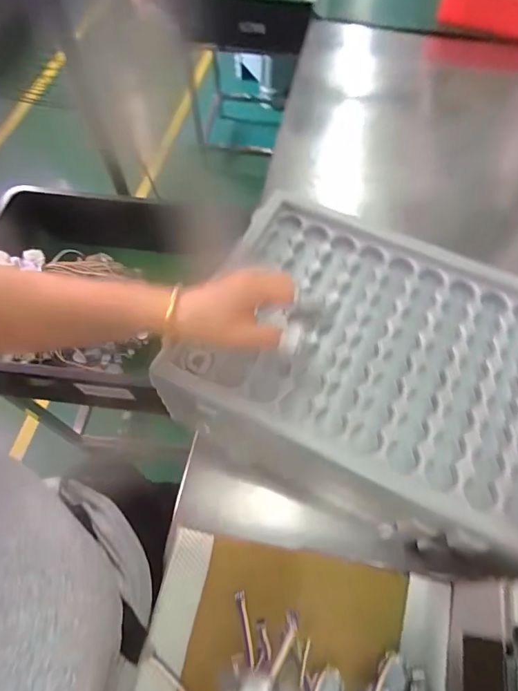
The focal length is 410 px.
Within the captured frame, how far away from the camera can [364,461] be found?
14.10 inches

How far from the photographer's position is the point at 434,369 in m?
0.412

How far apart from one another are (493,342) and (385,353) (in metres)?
0.119

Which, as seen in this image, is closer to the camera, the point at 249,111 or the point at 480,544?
the point at 480,544

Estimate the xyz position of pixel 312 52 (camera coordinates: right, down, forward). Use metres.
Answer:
(0.124, -0.664, 0.964)

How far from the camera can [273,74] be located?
2.248 meters

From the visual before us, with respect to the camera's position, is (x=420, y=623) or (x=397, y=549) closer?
(x=420, y=623)

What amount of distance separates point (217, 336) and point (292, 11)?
5.253 ft

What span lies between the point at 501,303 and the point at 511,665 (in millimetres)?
352

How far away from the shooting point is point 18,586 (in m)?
0.202

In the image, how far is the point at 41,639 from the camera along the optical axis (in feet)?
0.673

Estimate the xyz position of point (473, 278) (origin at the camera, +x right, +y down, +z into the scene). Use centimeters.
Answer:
(24.5, -7.5, 46.4)

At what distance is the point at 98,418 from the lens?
1.337m

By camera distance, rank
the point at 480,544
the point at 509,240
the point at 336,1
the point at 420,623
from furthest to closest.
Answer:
the point at 336,1 → the point at 509,240 → the point at 420,623 → the point at 480,544

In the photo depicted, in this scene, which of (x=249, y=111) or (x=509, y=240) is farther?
(x=249, y=111)

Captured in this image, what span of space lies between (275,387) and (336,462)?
0.097m

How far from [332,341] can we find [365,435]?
105 mm

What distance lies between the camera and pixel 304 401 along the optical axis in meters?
0.412

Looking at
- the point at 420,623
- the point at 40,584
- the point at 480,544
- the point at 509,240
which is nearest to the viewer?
the point at 40,584

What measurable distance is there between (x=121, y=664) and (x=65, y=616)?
6.86 inches

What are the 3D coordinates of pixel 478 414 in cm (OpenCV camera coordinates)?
(21.0, 6.7, 38.2)

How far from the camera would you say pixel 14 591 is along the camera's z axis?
20.0 cm

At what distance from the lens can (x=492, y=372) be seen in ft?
1.347
